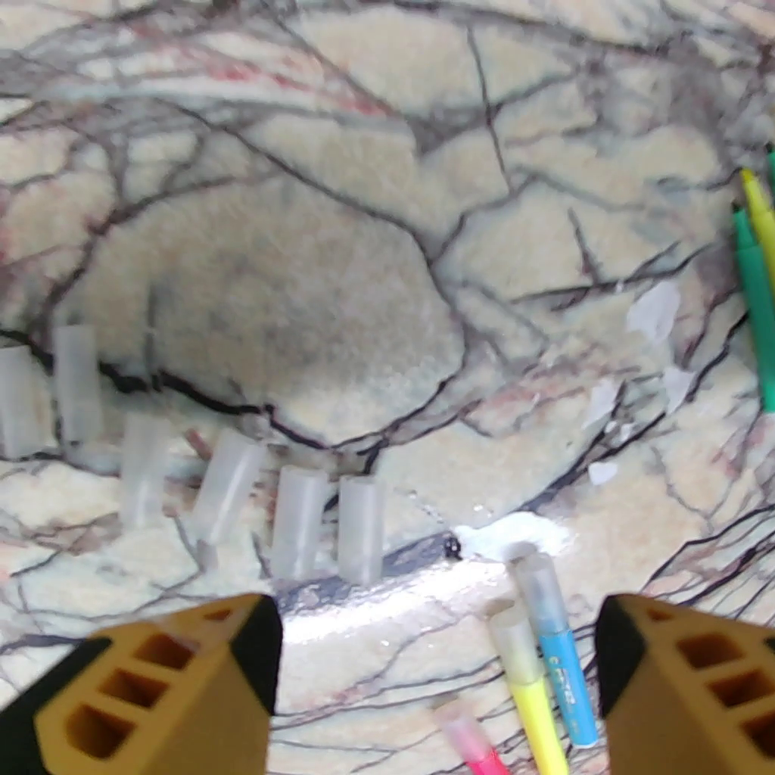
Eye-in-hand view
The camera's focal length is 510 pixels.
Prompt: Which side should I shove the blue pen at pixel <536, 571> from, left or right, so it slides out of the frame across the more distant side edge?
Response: right

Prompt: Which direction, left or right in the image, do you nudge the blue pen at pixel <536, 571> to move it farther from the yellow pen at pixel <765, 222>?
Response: left

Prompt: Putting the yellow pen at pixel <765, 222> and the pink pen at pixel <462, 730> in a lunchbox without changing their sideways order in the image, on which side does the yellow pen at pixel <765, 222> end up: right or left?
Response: right

